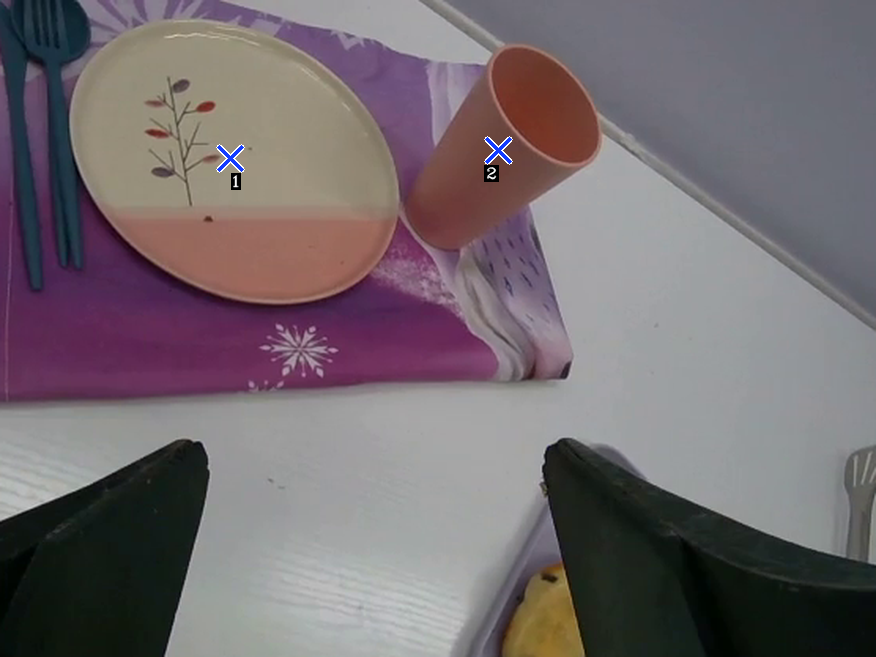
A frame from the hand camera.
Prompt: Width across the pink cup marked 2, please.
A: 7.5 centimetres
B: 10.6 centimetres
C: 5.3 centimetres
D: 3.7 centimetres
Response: A

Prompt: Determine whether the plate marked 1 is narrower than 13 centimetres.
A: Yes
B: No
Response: B

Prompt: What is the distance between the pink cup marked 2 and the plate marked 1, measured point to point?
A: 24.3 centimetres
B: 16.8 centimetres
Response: B

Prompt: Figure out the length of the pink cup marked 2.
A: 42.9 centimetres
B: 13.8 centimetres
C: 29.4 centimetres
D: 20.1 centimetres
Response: B

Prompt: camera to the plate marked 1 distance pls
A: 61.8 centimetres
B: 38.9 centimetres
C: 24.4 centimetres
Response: B

